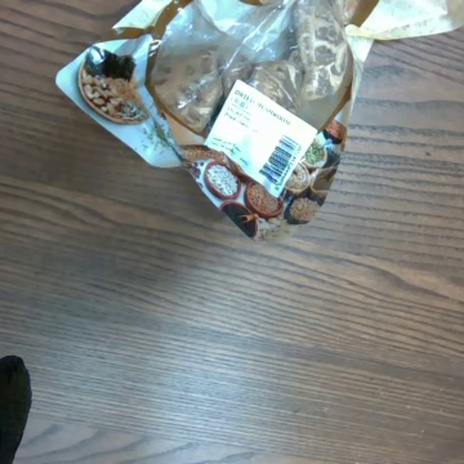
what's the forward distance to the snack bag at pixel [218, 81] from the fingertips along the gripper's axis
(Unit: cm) 13.9cm
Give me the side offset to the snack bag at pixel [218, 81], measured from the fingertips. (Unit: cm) 1.2cm left
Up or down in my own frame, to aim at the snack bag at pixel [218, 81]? up
